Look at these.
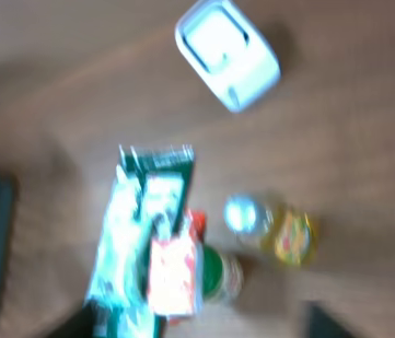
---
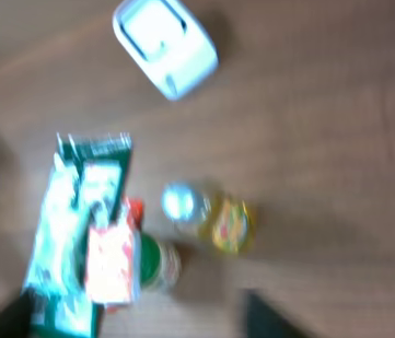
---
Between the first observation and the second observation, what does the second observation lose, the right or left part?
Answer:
Left
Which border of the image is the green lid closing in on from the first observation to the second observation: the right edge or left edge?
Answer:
Left edge
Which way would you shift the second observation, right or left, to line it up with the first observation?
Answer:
Right
